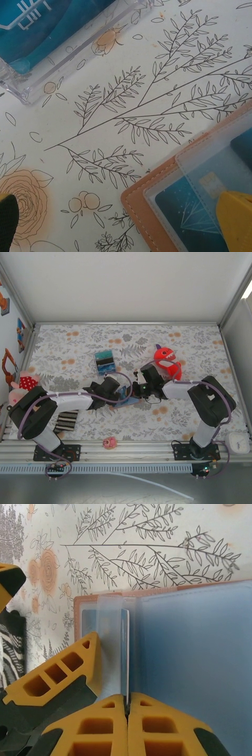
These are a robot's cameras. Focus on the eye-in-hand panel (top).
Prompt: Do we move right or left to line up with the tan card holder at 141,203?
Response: Right.

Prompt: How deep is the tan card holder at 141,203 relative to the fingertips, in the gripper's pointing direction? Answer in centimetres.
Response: About 1.2 centimetres.

